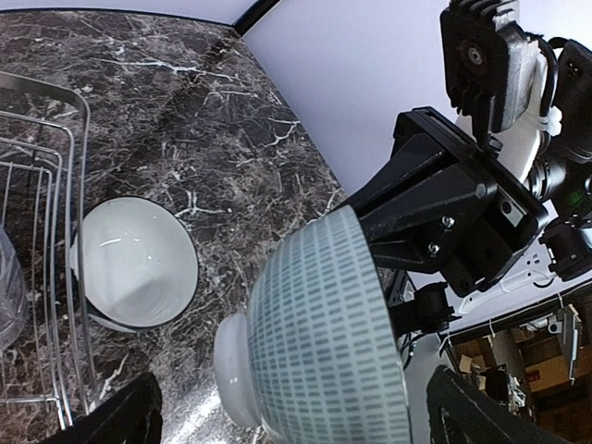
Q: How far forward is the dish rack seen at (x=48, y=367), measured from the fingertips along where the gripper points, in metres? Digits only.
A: 0.060
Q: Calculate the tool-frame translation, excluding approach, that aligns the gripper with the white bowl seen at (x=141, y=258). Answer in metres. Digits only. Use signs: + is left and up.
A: +0.144, -0.058
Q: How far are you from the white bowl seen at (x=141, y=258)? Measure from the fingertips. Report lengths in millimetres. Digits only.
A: 237
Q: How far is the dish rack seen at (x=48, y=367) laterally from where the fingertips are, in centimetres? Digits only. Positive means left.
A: +19.6
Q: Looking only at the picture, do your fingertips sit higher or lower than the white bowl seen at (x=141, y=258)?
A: lower
